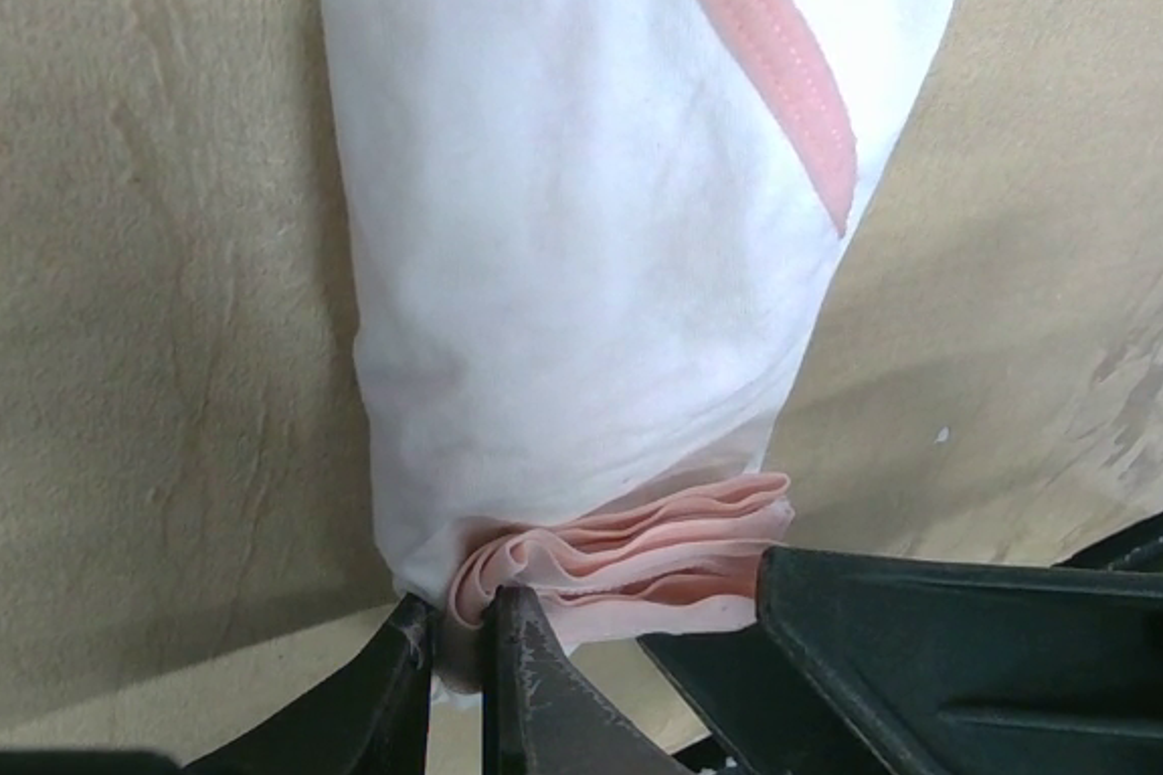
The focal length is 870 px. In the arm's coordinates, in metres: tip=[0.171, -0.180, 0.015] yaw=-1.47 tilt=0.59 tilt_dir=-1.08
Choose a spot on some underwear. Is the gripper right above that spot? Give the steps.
Underwear: at (587, 270)
Spot straight below the gripper: (446, 565)
Gap right in the picture ≈ 0.016 m
Gap up in the picture ≈ 0.060 m
Picture right, in the arm's axes = (cos(yaw), sin(yaw)) = (cos(-1.47), sin(-1.47)) = (0.101, -0.995)
Picture up, in the arm's axes = (-sin(yaw), cos(yaw)) = (0.995, 0.101)
Move = gap right × picture right + gap up × picture up = 0.016 × (0.101, -0.995) + 0.060 × (0.995, 0.101) = (0.061, -0.010) m
New position = tip + move = (0.171, -0.180) + (0.061, -0.010) = (0.232, -0.190) m
Length of the move = √(0.061² + (-0.010)²) = 0.062 m
Lined up (within 0.02 m)? 0.062 ≥ 0.02, so no
